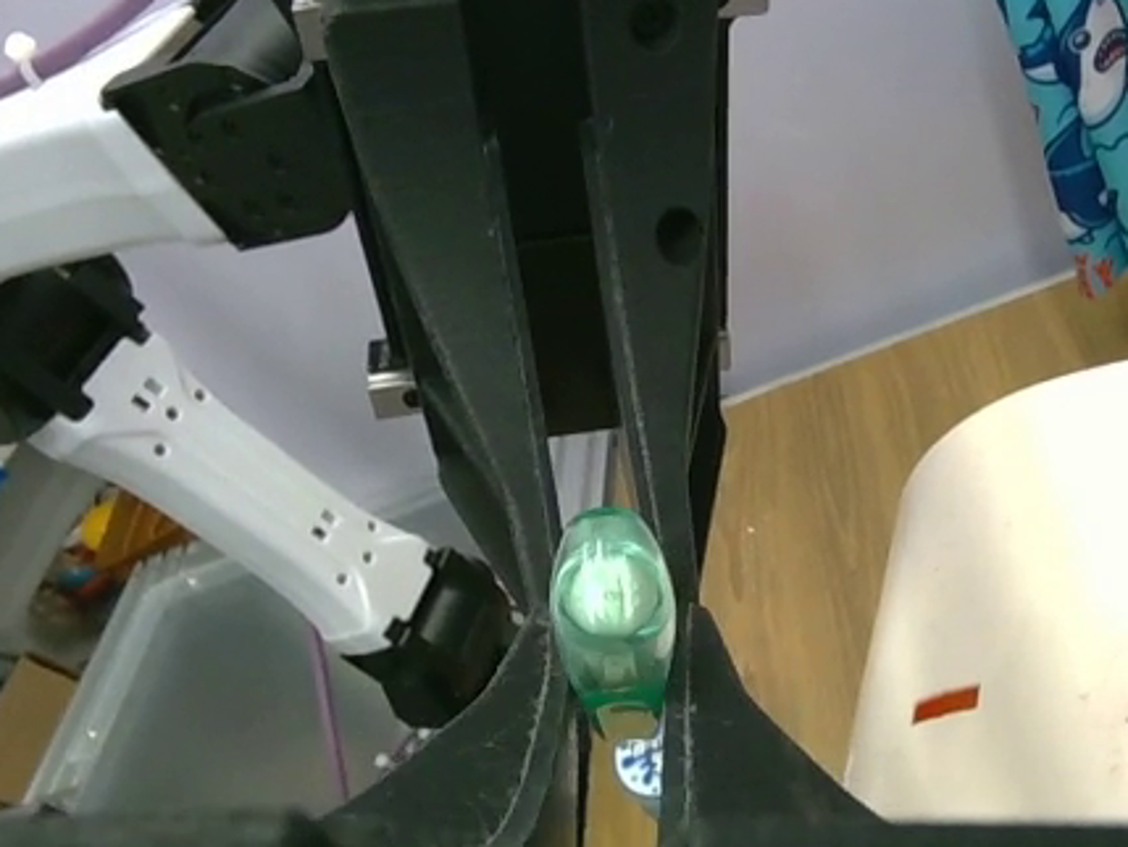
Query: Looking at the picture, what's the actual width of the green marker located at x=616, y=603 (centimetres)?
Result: About 1.3 centimetres across.
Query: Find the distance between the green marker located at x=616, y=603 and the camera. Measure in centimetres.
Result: About 11.4 centimetres from the camera.
